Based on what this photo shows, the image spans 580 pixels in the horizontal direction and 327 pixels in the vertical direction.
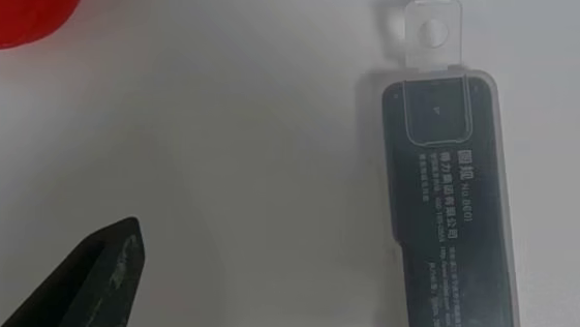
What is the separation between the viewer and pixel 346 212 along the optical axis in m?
0.213

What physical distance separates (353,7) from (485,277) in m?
0.098

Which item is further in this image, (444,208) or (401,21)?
(401,21)

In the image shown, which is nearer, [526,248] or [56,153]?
[526,248]

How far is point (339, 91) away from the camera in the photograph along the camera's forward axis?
0.726ft

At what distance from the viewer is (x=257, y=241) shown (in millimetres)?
214

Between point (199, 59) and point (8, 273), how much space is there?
94mm

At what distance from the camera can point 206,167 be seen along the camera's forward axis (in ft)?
0.724

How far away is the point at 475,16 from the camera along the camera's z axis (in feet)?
0.728

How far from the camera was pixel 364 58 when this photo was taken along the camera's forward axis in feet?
0.730

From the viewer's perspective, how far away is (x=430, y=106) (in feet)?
0.665

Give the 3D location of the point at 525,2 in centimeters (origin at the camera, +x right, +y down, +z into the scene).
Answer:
(7.7, -5.2, 22.1)

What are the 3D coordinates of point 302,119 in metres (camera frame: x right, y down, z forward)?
(0.004, -0.014, 0.221)

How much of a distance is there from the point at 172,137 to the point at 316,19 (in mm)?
61

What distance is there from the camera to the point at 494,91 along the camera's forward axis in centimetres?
20.3

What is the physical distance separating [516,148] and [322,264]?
0.073 metres

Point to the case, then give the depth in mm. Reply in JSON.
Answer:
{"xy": [456, 290], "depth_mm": 191}
